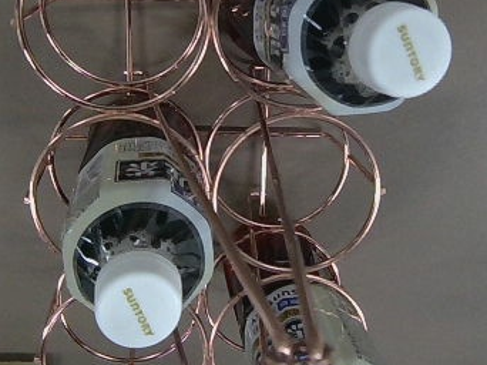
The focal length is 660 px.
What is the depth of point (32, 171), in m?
0.44
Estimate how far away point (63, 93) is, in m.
0.40
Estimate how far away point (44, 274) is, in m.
0.46
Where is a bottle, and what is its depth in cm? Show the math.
Position in the image: (137, 234)
Edge pixels: (63, 233), (210, 233)
Size in the image = 210 − 63 = 147 px
Real size ≈ 6.1 cm
Depth = focal length × real size ÷ size in the image = 660 × 6.1 ÷ 147 = 27.4 cm
